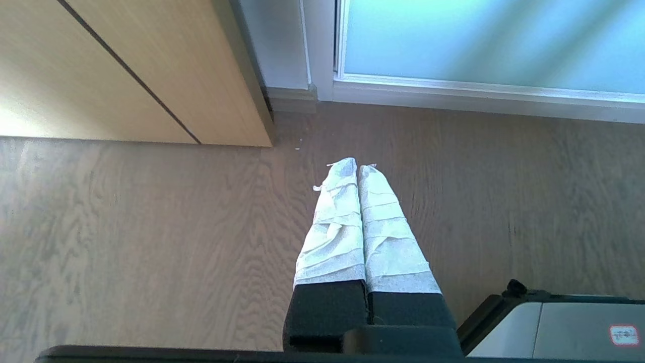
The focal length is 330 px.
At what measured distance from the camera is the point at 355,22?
1.776 ft

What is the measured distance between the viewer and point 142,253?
2.178 feet

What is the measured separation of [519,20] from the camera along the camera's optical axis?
0.507 m

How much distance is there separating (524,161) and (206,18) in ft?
2.294

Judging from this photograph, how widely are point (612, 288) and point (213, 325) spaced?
31.41 inches

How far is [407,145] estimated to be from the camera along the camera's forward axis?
736 mm

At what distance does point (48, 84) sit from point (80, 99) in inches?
1.81

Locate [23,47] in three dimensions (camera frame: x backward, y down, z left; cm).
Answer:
(-40.8, -17.4, 37.6)

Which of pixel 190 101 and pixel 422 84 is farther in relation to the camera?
pixel 422 84

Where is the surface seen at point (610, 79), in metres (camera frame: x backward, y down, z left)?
(-0.650, -0.215, -0.575)

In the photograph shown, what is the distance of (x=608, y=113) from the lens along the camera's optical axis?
0.729m

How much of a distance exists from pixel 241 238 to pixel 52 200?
41.2 centimetres

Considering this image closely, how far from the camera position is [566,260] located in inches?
26.35

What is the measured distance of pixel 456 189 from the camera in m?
0.709

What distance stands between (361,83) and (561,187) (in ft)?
1.615

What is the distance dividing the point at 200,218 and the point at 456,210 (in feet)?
1.772

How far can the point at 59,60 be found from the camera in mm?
430

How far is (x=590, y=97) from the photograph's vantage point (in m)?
0.693

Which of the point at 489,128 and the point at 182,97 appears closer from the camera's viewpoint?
the point at 182,97

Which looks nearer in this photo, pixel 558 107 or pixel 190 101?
pixel 190 101

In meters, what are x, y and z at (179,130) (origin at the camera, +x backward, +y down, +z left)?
(-0.635, -0.108, 0.280)
